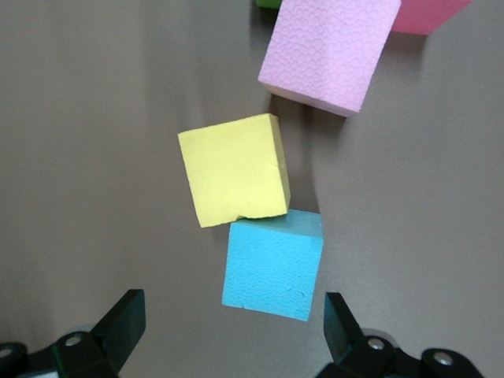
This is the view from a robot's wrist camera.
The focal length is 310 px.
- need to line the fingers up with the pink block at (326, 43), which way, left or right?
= right
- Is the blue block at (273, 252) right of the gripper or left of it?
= right
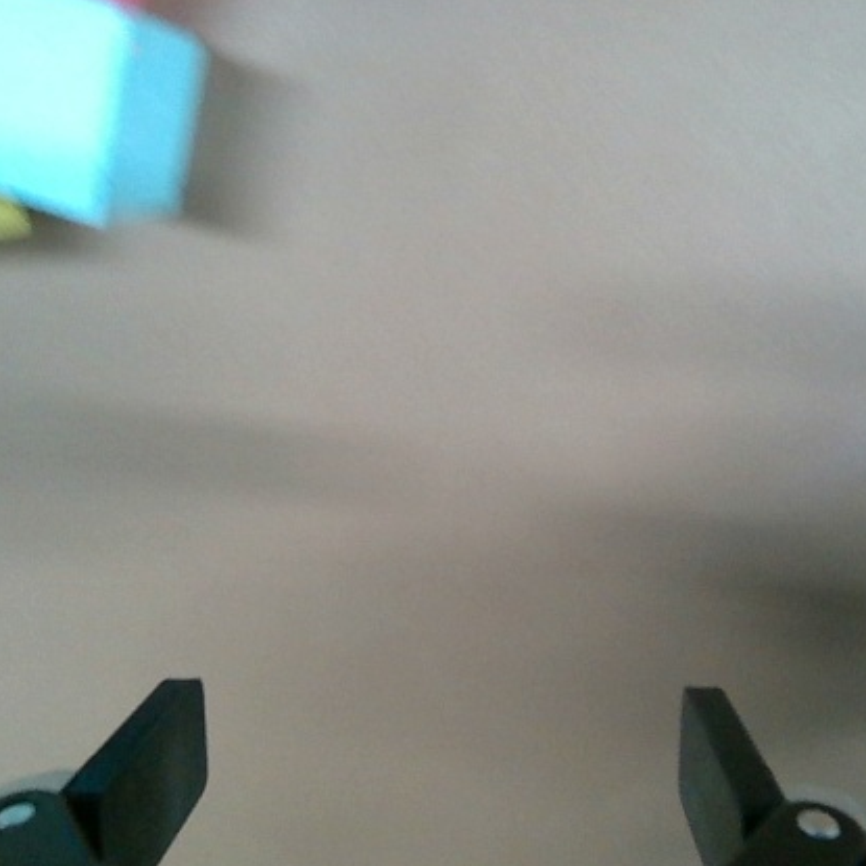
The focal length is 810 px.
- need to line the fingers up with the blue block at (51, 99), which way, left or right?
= left
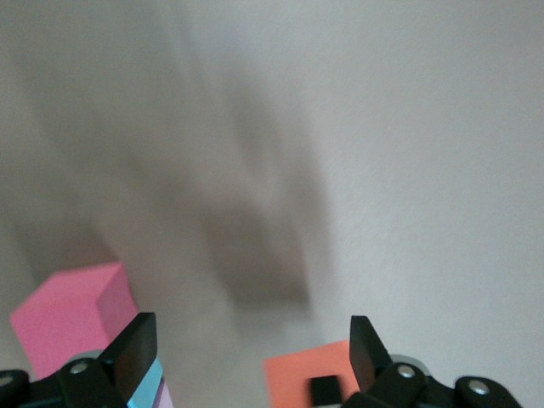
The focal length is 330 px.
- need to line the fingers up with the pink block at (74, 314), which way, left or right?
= left
